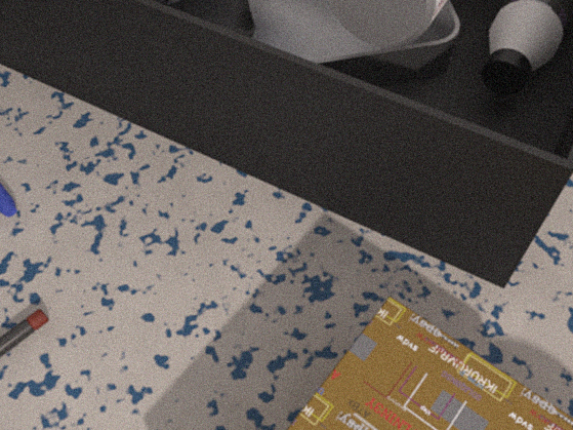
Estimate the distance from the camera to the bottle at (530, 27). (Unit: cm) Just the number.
43.9
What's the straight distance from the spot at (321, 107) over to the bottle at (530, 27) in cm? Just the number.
18.7
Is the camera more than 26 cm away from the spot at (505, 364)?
yes
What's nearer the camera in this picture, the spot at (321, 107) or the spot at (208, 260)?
spot at (321, 107)
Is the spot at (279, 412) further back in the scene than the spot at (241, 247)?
no
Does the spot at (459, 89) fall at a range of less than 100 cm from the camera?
yes
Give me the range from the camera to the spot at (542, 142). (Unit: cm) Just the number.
44.4
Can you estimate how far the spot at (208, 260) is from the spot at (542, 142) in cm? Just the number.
23.6
